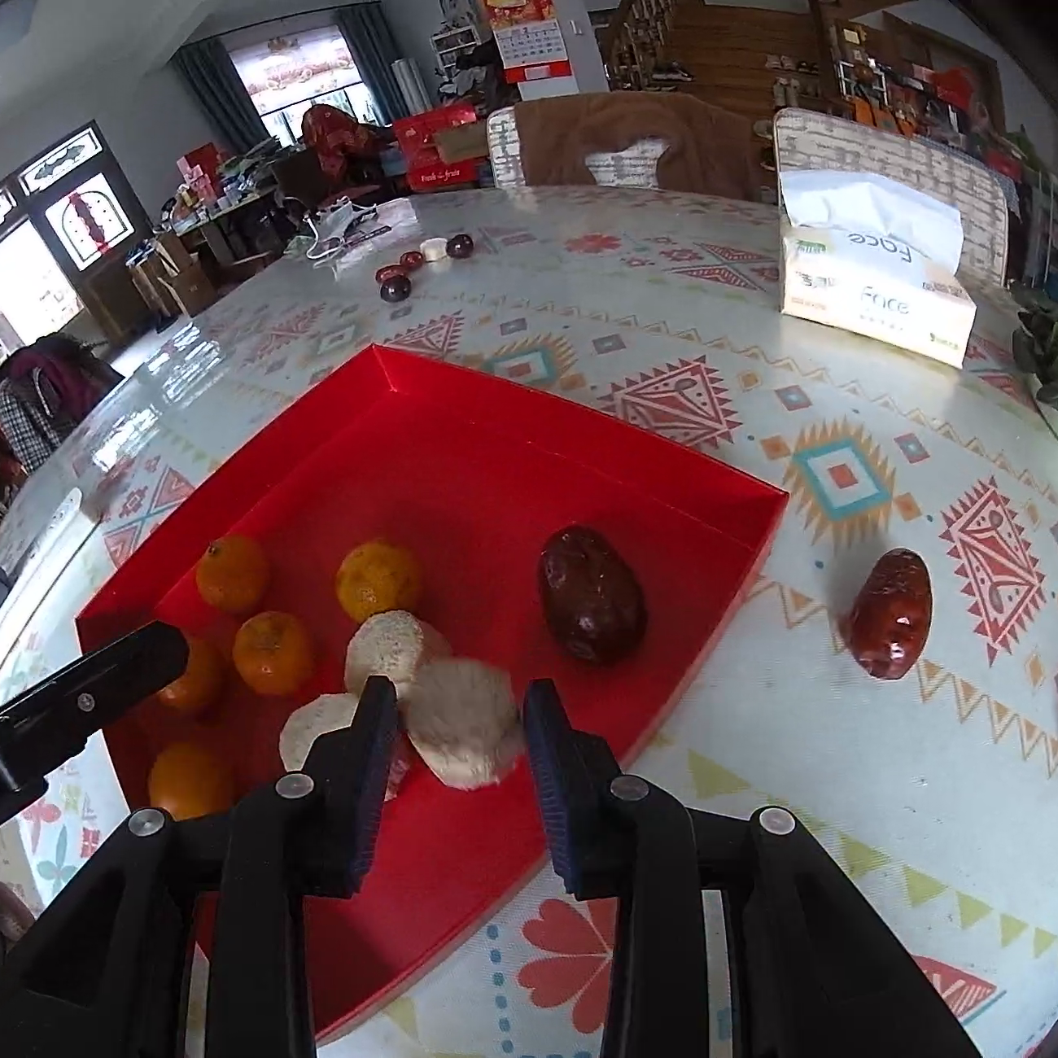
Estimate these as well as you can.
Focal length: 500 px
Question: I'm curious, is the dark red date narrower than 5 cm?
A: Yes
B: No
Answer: A

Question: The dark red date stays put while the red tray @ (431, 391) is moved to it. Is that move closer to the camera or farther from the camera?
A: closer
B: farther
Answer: A

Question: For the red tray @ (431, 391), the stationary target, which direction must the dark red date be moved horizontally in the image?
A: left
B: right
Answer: A

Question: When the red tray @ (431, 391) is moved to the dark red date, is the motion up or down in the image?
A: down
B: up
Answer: A

